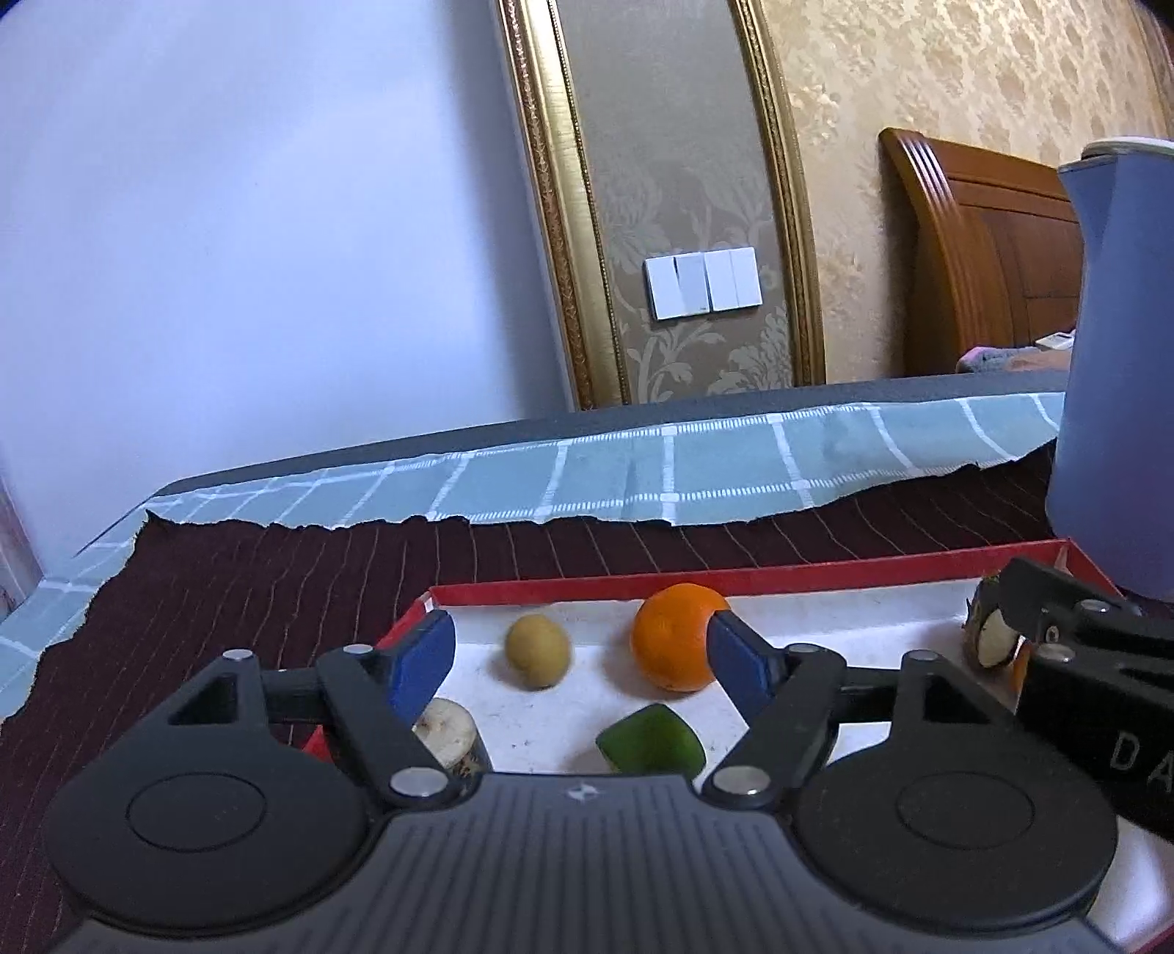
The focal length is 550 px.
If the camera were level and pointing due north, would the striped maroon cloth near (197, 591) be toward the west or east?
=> west
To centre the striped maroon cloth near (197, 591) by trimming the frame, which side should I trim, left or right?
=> right
